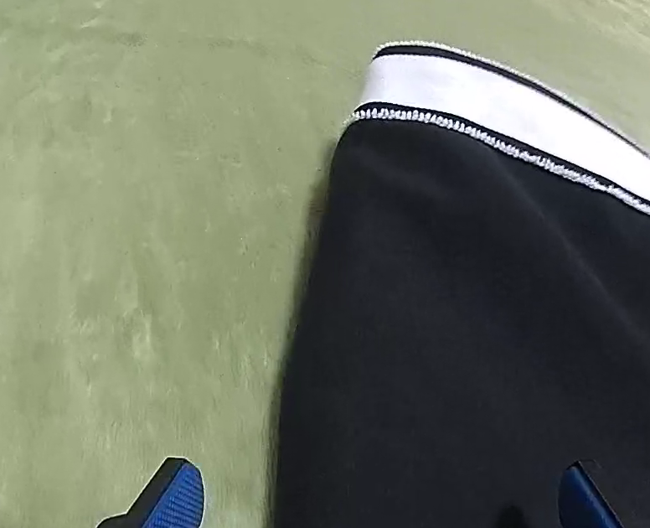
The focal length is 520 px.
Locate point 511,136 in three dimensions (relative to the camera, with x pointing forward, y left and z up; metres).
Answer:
(0.179, -0.068, 0.049)

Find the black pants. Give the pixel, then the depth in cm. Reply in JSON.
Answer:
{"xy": [557, 382], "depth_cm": 13.4}

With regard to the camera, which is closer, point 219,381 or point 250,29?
point 219,381

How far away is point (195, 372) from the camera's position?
153 mm

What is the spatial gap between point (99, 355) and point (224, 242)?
0.062 m

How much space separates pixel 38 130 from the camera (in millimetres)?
201

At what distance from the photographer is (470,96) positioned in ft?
0.626

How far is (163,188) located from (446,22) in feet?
0.982

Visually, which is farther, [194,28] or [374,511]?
[194,28]

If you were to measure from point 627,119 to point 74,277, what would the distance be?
434mm

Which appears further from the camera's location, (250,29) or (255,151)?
(250,29)

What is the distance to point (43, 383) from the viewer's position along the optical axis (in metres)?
0.137

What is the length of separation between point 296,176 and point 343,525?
14.8cm

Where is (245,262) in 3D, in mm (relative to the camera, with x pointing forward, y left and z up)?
(183, 29, 1)

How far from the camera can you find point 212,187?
0.664 feet

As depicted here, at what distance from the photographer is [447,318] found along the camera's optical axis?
14.4cm

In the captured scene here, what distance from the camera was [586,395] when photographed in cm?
13.3

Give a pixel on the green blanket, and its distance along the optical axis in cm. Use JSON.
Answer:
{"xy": [38, 214], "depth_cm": 17.4}

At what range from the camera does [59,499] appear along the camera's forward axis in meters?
0.117
